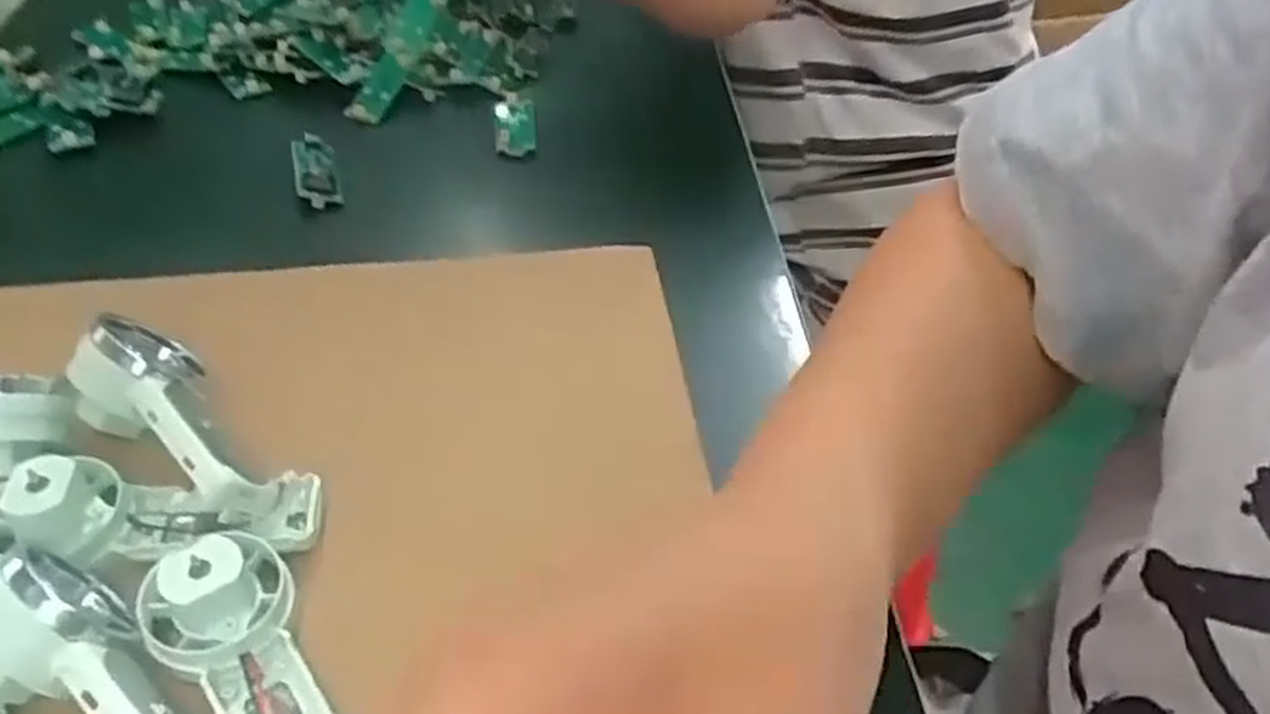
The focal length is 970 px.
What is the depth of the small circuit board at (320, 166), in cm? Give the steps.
Edges: (306, 132), (322, 210)
Physical span ≈ 3.7 cm
Apparent span = √((322 - 306)² + (210 - 132)²) = 80 px
Distance from the camera = focal length × physical span / apparent span = 970 × 3.7 / 80 = 44.9 cm
